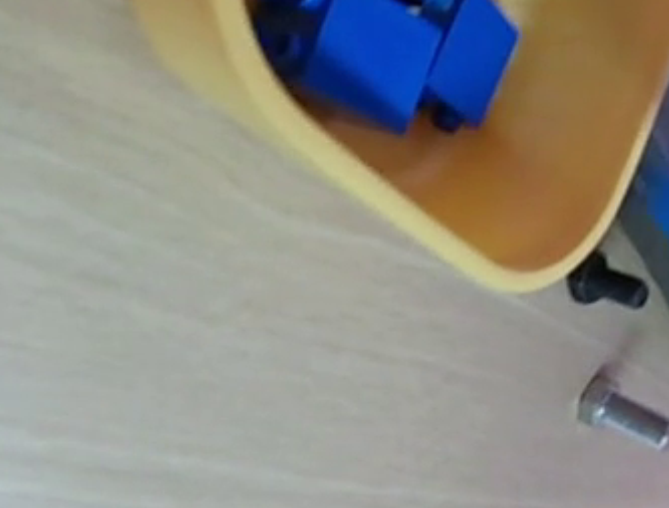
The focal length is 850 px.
is the spot at pixel (346, 121) more distant from the lens than the spot at pixel (123, 119) Answer: Yes
distance from the spot at pixel (346, 121) to the spot at pixel (559, 484) in cm? Use a full sentence. Answer: A straight line from the spot at pixel (346, 121) to the spot at pixel (559, 484) would be 24.3cm long.
Any idea how far the spot at pixel (123, 119) is from the spot at pixel (535, 127) in cm? Use a full sentence. Answer: The straight-line distance between the spot at pixel (123, 119) and the spot at pixel (535, 127) is 13.3cm.
Which is more close to camera, the spot at pixel (535, 127) or the spot at pixel (33, 418)? Use a full sentence. Answer: Comparing the spot at pixel (535, 127) with the spot at pixel (33, 418), the nearer to the camera is the spot at pixel (33, 418).
Which one is more in the foreground, the spot at pixel (141, 404) or the spot at pixel (559, 484)? Use a full sentence. Answer: Between the spot at pixel (141, 404) and the spot at pixel (559, 484), the one that comes first in depth is the spot at pixel (141, 404).
I'd like the distance from the camera to the spot at pixel (149, 69). I need it in cm. Use a full sentence. Answer: From the viewpoint of this photo, the spot at pixel (149, 69) is 21.2cm away.
Please compute the straight-line distance between the spot at pixel (149, 69) and the spot at pixel (33, 418). I need it in cm. Use a full sentence. Answer: As the crow flies, the spot at pixel (149, 69) to the spot at pixel (33, 418) is 9.7cm.
